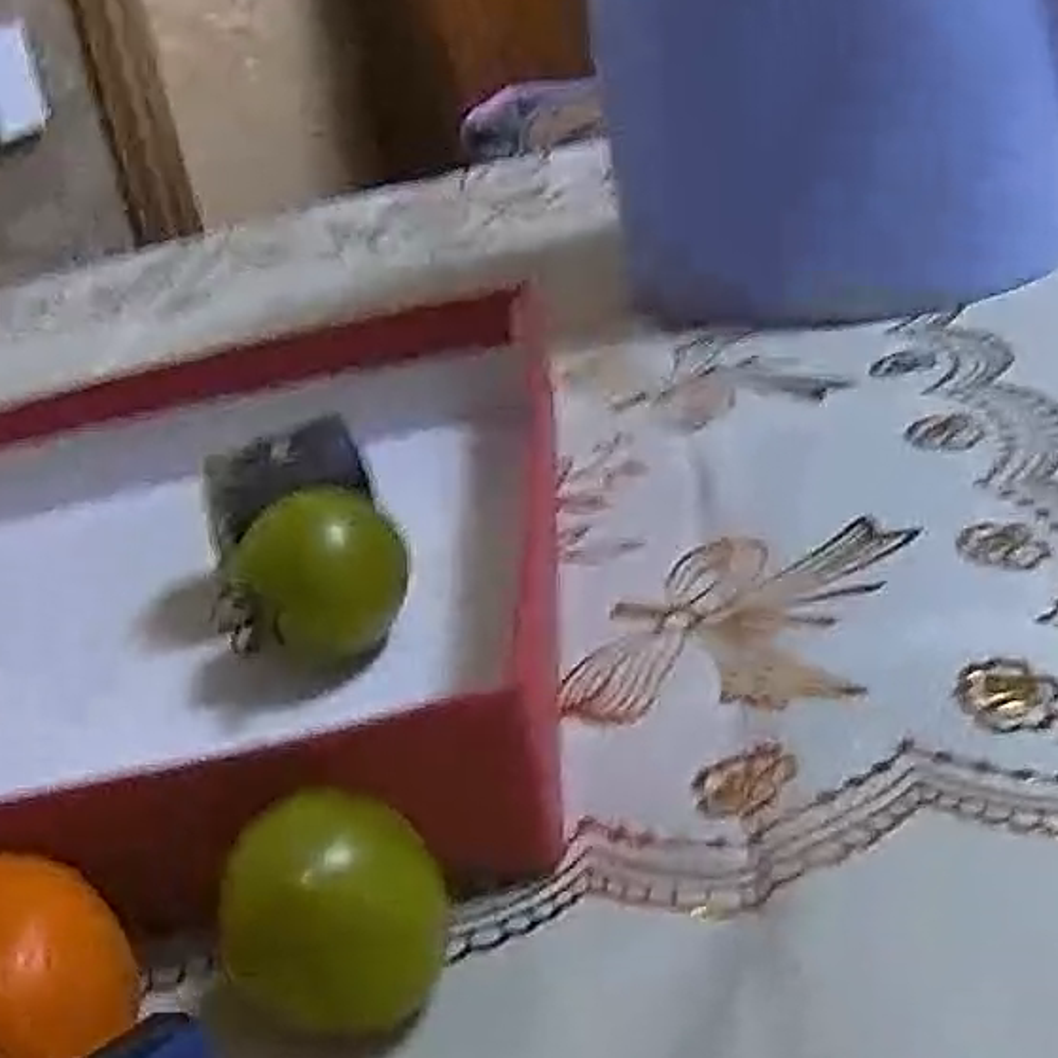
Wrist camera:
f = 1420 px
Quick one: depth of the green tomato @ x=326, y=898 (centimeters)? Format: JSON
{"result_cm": 17.7}
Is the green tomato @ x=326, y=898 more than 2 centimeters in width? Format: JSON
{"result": true}
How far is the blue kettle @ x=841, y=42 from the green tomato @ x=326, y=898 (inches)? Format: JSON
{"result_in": 11.5}
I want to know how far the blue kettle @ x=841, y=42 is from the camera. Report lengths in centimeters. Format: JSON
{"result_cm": 36.3}
